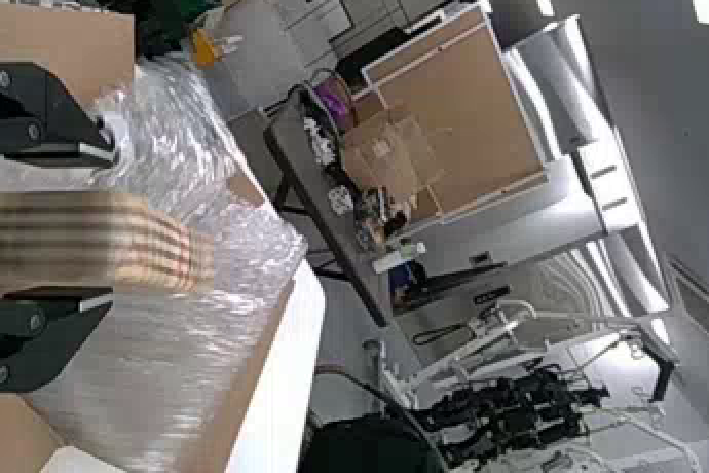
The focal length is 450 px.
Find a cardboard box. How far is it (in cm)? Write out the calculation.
Position in the image: (389, 155)
Endpoints: (370, 119), (416, 190)
Span in the image = sqrt((416 - 370)**2 + (190 - 119)**2) = 85 px
True span ~ 34.7 cm
Depth = focal length * true span / span in the image = 450 * 34.7 / 85 = 183.7 cm
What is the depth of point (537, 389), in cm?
255.5
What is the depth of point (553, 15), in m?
4.42
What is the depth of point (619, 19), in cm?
333.7
